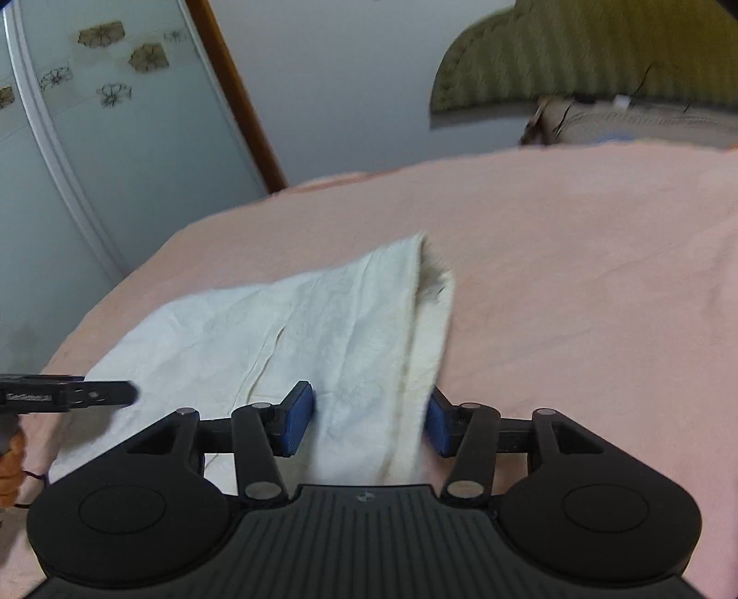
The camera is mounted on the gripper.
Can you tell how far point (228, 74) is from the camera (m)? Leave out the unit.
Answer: 1.043
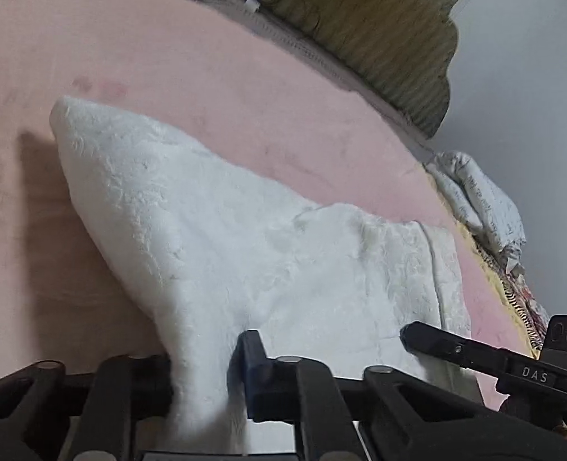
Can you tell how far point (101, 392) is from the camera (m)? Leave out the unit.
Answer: 0.079
